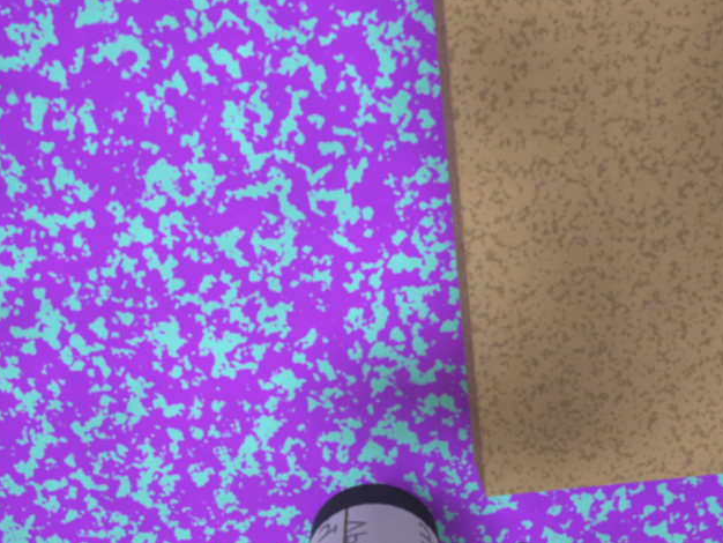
Depth reading at the box at (590, 233)? -> In camera coordinates, the box at (590, 233) has a depth of 19.5 centimetres.
is point (288, 473) further away than 50 centimetres from cam -> No
Any idea how far the box at (590, 233) is from point (564, 515)? -> The distance of the box at (590, 233) from point (564, 515) is about 14.1 centimetres.
Say which is nearer to the lens: point (258, 140) or point (564, 515). -> Point (258, 140) and point (564, 515) differ in depth, and the closer of them is point (258, 140).
What's the depth of point (348, 314) in this frame? -> From where the picture was taken, point (348, 314) is about 23.3 centimetres away.
Distance from point (687, 431) to point (348, 314)? -> From point (348, 314) to point (687, 431) it is 14.2 centimetres.
Give me the range from the camera to point (687, 431). -> Seen from the camera, point (687, 431) lies at a depth of 21.2 centimetres.
How far away does point (635, 184) sit from the point where this was shot? -> The distance between the lens and point (635, 184) is 19.1 centimetres.
